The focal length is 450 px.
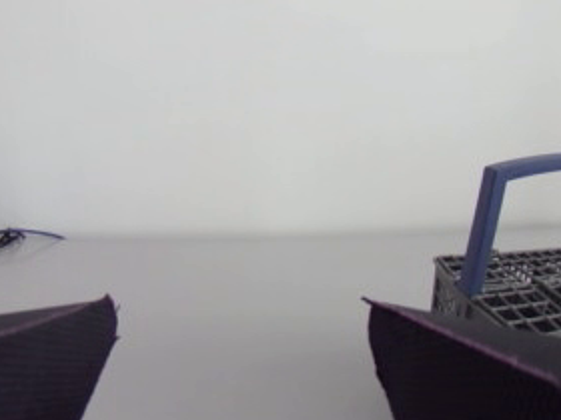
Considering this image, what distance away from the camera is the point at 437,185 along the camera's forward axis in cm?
83.0

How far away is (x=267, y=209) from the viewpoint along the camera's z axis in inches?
32.01

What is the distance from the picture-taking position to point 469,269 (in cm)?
28.8

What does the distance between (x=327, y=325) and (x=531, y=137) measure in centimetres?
63.0

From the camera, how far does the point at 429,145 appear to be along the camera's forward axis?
2.658 feet

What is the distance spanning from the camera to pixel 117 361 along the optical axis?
413 millimetres

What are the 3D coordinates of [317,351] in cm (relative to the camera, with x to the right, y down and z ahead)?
(3.8, 14.3, 44.5)

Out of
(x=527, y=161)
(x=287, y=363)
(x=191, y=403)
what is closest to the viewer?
(x=527, y=161)

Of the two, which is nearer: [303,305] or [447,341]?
[447,341]

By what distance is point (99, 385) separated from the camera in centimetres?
36.6

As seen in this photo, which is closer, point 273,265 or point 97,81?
point 273,265

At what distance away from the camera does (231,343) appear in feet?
1.50

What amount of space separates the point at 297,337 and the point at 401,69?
52.7cm

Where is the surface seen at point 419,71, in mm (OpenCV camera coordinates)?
(256, -251, 773)

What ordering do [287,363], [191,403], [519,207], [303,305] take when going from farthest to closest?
[519,207], [303,305], [287,363], [191,403]

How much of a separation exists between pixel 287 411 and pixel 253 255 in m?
0.39

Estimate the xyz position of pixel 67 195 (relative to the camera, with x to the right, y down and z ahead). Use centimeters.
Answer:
(-39.3, -2.6, 77.4)

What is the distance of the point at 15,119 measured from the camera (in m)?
0.73

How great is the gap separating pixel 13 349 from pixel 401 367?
75mm

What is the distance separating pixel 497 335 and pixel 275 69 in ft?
2.41

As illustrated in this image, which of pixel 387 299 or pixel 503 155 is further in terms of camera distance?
pixel 503 155

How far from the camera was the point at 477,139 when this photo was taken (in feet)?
2.67

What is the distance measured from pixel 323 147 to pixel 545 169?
1.787ft
